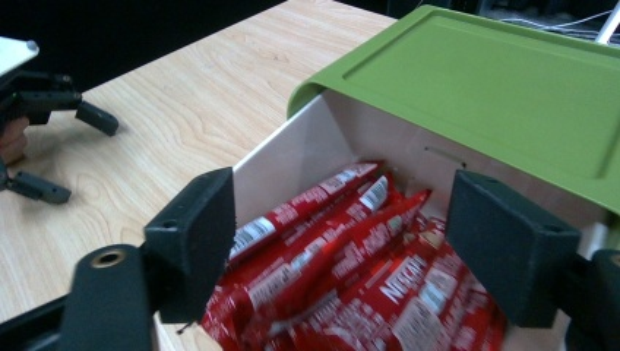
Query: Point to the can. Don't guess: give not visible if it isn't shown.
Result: not visible
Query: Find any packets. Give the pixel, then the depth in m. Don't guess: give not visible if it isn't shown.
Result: 344,293, 0.136 metres
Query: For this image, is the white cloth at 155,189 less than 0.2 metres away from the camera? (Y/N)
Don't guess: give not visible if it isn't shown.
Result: not visible
